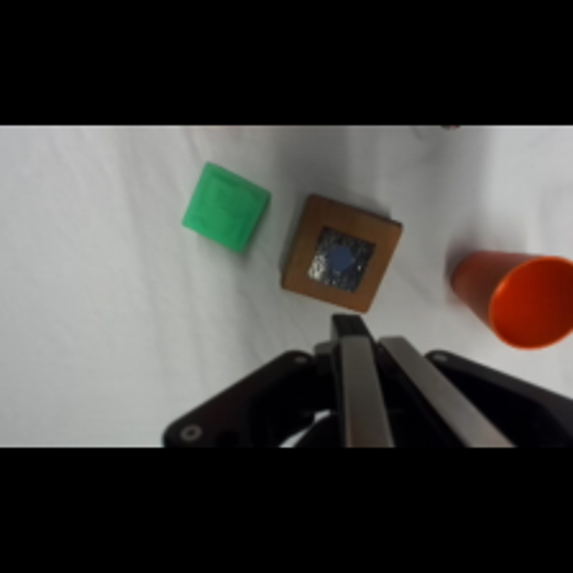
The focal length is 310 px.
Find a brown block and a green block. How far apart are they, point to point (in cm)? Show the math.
Brown block: at (321, 213), depth: about 27.2 cm
Green block: at (226, 208), depth: about 25.8 cm
Difference in the image plane: about 8.0 cm
Depth difference = 27.2 - 25.8 = 1.4 cm
Total distance = sqrt(difference in the image plane^2 + depth difference^2) = sqrt(8.0^2 + 1.4^2) = 8.1 cm
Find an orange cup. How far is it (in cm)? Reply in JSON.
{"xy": [525, 300], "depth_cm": 30.3}
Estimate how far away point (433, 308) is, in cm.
33.8
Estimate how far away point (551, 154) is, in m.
0.295
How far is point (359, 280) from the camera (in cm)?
29.2
